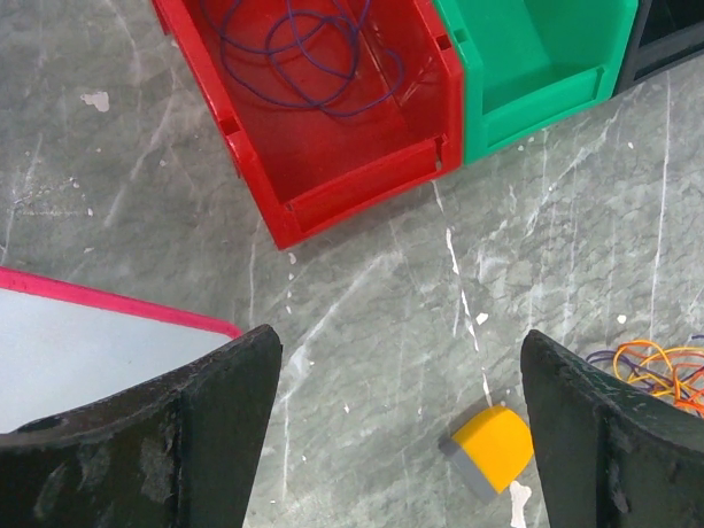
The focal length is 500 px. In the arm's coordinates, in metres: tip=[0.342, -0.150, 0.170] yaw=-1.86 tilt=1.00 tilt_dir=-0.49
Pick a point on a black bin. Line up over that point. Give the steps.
Black bin: at (672, 45)
Going straight down, the gripper lands at: (332, 326)
Offset right in the image ~ 0.221 m
Offset up in the image ~ 0.194 m
Image right, in the arm's axes = (cos(yaw), sin(yaw)) = (cos(-1.86), sin(-1.86)) = (-0.285, -0.958)
Image up, in the arm's axes = (-sin(yaw), cos(yaw)) = (0.958, -0.285)
Move = offset right * image right + offset up * image up = 0.221 * (-0.285, -0.958) + 0.194 * (0.958, -0.285) = (0.123, -0.267) m
Goal = tip + move = (0.342, -0.150) + (0.123, -0.267) = (0.465, -0.417) m
Distance to move = sqrt(0.123**2 + (-0.267)**2) = 0.294 m
Lined up to begin with (within 0.02 m)? 0.294 >= 0.02, so no
